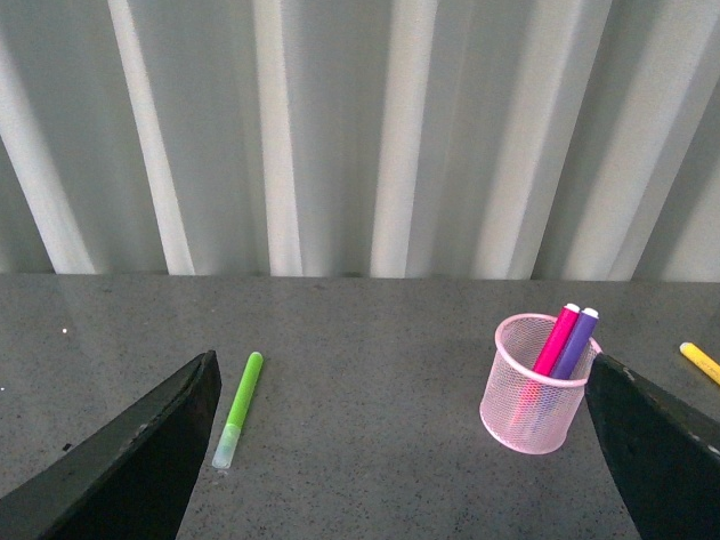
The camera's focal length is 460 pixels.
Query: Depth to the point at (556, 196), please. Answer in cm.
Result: 65.2
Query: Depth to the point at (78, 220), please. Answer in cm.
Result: 60.0
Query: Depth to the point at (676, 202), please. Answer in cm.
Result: 66.7
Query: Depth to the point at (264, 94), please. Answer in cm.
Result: 52.8
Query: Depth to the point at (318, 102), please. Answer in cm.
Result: 54.0
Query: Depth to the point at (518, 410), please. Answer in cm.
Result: 38.9
